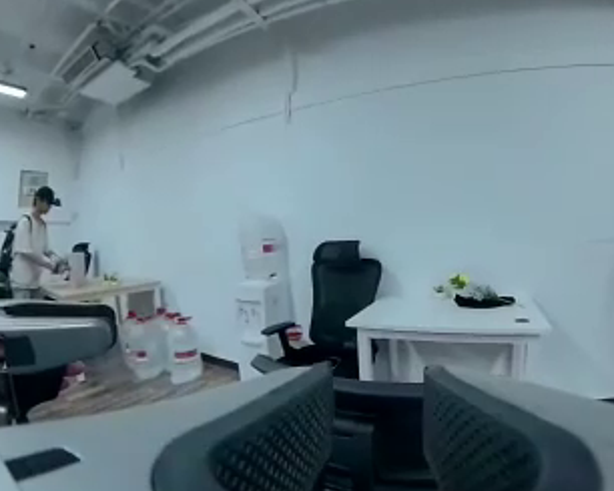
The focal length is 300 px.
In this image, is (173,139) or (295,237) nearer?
(295,237)

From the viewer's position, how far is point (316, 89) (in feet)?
7.566

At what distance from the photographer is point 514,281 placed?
160.8 centimetres

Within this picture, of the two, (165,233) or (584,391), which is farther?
(165,233)

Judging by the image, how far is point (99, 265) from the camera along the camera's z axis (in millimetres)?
4289

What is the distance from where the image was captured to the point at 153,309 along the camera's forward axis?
343.1cm

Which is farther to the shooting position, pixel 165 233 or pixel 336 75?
pixel 165 233

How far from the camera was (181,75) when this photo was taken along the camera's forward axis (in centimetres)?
325.4

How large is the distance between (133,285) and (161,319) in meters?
0.528

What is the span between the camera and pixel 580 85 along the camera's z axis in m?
1.293

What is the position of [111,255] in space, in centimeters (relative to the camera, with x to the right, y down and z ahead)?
(-272.6, 17.7, 405.7)

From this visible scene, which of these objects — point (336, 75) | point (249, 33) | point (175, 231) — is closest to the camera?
point (336, 75)

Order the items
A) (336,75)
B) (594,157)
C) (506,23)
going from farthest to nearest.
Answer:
(336,75) > (506,23) > (594,157)

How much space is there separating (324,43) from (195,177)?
1785mm

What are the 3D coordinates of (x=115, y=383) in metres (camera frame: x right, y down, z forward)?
(-1.783, 1.274, 2.585)

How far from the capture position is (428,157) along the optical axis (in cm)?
185.6

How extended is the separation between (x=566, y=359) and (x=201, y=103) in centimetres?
387.1

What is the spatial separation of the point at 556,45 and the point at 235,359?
364.3 cm

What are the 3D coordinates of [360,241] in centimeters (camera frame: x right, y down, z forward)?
(37.2, -2.5, 214.2)

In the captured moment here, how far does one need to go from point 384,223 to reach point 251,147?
1.390m

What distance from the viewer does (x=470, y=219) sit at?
1.734m

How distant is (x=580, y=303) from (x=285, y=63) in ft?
9.643

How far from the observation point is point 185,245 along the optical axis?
314.5 cm
